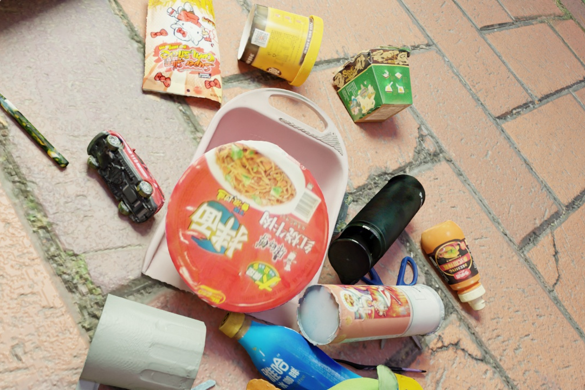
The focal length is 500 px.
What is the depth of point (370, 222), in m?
0.702
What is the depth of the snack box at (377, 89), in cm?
90.9
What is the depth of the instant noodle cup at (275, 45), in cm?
82.9
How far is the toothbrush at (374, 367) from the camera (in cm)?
65.7
